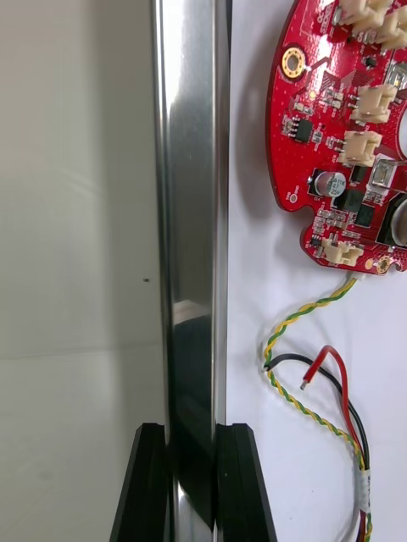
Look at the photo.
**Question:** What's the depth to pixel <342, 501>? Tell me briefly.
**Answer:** The estimated depth of pixel <342, 501> from the camera is 21.6 centimeters.

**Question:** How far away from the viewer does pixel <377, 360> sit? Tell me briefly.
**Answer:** Seen from the camera, pixel <377, 360> lies at a depth of 18.9 centimeters.

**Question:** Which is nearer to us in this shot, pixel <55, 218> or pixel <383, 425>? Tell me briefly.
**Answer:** Comparing how far pixel <55, 218> and pixel <383, 425> are from the camera, the nearer is pixel <55, 218>.

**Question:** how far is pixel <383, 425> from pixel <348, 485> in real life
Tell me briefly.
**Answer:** The 3D distance between pixel <348, 485> and pixel <383, 425> comes to 4.7 centimeters.

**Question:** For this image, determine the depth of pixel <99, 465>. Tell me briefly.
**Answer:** Measured from the camera, pixel <99, 465> is 16.5 centimeters away.

